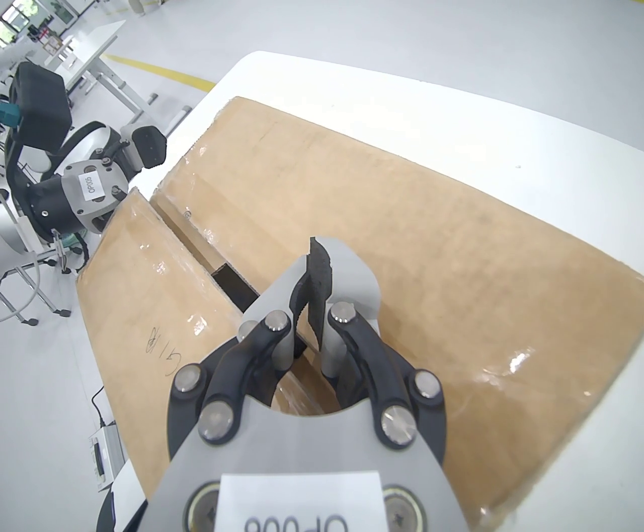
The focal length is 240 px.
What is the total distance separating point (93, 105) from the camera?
2.629 meters

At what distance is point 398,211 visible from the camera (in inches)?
4.89

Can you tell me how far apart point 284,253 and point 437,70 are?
1487 millimetres

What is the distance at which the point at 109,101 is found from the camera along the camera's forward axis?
244.4cm

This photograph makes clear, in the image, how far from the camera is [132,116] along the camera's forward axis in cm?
205.8

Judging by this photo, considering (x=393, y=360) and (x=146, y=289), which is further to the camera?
(x=146, y=289)

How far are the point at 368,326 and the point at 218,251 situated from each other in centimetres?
11.7

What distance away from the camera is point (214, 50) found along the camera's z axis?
2.022m

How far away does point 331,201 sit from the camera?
0.464 feet

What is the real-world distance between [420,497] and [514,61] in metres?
1.611

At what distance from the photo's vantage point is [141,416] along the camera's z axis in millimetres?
139

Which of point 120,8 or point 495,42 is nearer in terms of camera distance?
point 495,42

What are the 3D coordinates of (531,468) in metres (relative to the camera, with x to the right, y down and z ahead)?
(0.075, 0.072, 0.071)

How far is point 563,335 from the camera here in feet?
0.267

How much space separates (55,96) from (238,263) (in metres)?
0.193

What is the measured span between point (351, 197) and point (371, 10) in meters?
2.098

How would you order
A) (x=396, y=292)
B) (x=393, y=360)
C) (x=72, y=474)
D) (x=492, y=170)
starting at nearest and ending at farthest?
1. (x=393, y=360)
2. (x=396, y=292)
3. (x=492, y=170)
4. (x=72, y=474)

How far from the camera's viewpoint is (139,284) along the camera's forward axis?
0.571 ft

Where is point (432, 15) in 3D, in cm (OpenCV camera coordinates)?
(70.6, -139.0, 125.9)

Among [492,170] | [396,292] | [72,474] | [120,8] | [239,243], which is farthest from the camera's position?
[120,8]

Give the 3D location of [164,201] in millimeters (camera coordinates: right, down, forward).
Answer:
(-126, -48, 205)

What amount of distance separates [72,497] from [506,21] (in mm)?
3211

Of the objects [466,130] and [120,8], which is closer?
[466,130]
